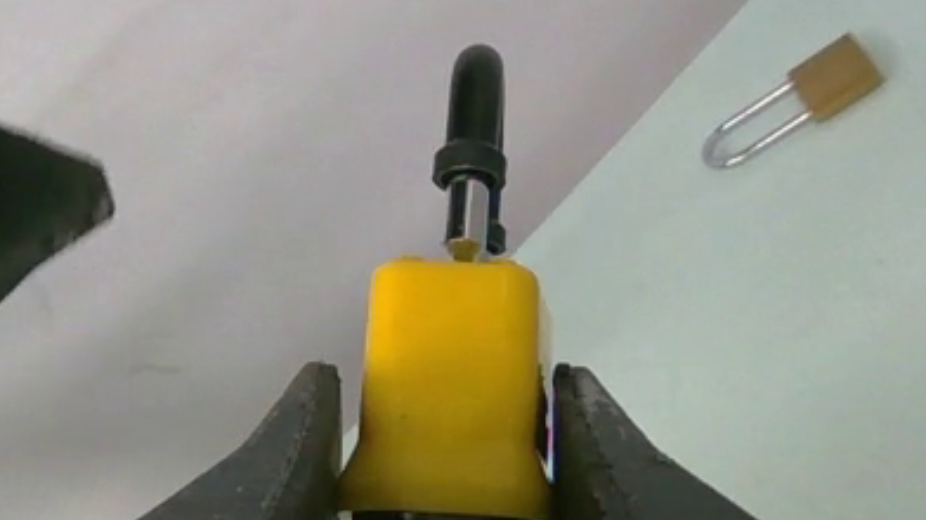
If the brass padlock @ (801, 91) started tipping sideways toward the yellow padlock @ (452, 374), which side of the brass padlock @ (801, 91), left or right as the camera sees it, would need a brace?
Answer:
Left
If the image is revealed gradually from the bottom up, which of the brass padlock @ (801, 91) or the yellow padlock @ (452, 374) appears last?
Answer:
The brass padlock
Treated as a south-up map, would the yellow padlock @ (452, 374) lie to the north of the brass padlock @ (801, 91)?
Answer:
Yes
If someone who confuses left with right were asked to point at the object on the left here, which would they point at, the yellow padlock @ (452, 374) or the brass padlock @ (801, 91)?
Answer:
The brass padlock
